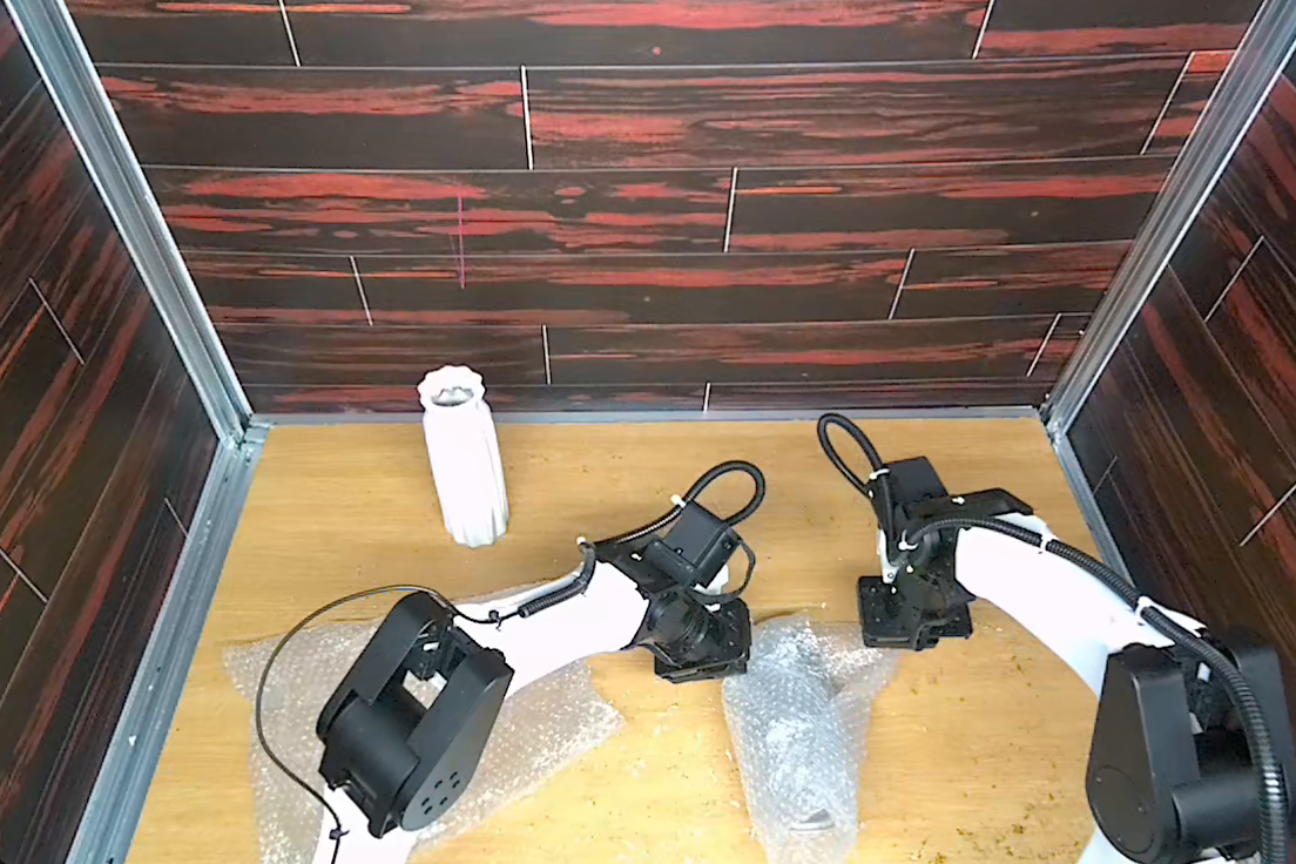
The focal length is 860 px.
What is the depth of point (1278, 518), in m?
0.850
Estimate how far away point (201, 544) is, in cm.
114.5
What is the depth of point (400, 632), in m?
0.553
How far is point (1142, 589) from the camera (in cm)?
108.4
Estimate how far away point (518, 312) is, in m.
1.108
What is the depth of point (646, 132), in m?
0.913
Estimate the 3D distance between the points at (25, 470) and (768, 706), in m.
0.752
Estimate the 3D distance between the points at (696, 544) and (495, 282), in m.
0.481
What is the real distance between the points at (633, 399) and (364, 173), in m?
0.466
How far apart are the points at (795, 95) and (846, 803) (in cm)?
69.8
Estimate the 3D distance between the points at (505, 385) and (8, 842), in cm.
75.6
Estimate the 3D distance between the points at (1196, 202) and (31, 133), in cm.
123.8
